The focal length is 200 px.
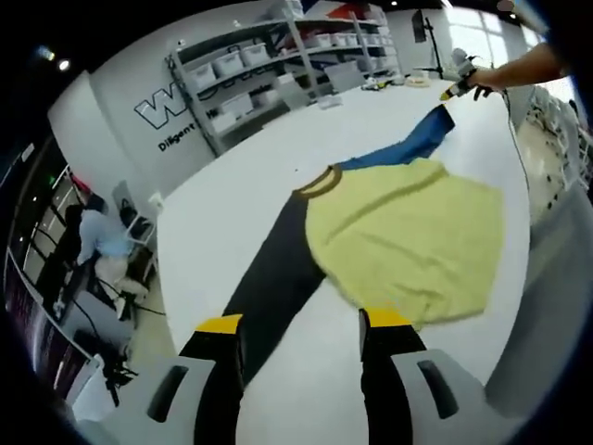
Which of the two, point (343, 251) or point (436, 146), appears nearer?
point (343, 251)

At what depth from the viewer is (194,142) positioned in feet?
6.92

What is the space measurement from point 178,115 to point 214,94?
0.55 m

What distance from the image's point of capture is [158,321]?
1.22 m

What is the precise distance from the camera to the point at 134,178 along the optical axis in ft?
5.26

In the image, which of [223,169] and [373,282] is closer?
[373,282]

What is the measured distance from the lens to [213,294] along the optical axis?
0.33 metres

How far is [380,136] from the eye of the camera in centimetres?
53.9

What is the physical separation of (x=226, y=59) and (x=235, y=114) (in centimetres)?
70.1

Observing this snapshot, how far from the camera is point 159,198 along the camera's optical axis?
0.69 m

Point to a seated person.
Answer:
(98,241)

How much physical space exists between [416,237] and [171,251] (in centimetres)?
58.8

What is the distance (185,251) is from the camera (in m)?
0.45

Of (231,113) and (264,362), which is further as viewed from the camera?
(231,113)

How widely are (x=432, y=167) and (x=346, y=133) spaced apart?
361 mm

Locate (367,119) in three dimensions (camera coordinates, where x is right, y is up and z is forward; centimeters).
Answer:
(26.6, 40.7, 67.5)

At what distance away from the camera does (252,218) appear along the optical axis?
1.467ft

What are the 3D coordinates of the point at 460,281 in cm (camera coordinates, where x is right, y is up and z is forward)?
(22.2, -8.2, 19.5)
